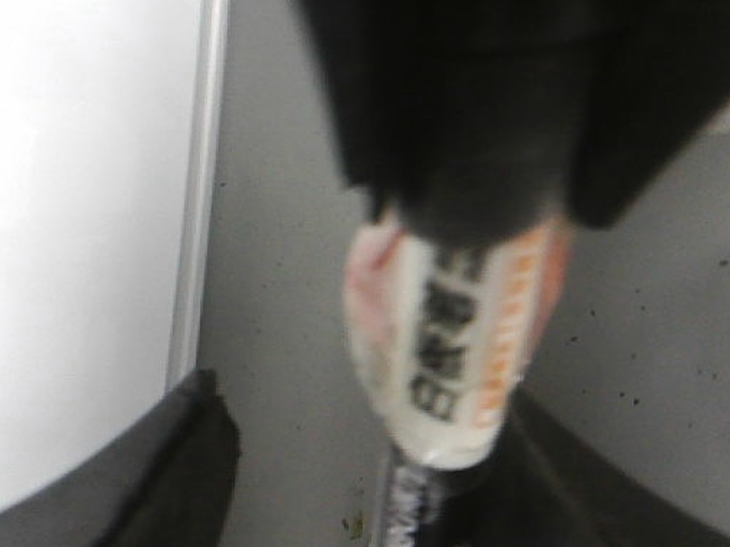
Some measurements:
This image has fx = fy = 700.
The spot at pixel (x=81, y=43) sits 313 millimetres from the camera.
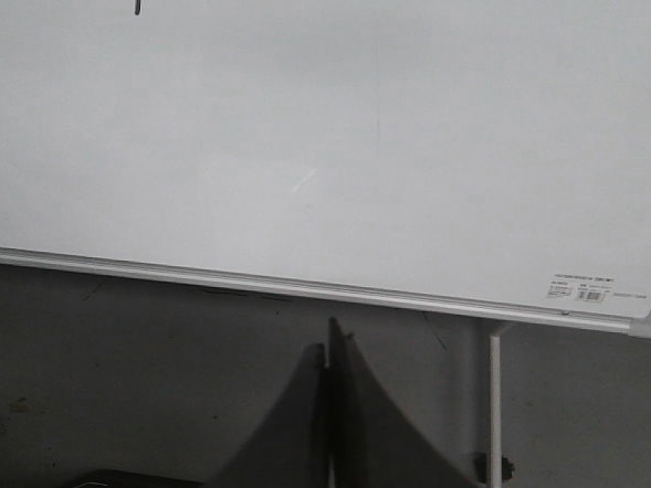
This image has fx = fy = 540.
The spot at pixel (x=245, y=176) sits 414 millimetres from the camera.
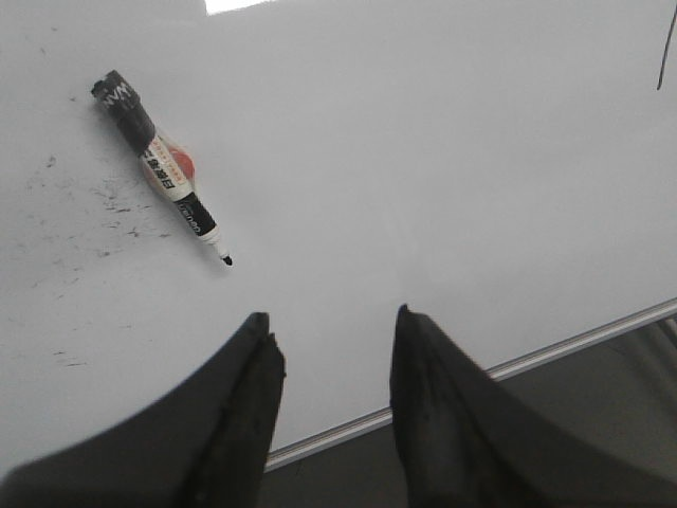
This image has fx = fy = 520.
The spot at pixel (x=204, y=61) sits 324 millimetres from the camera.
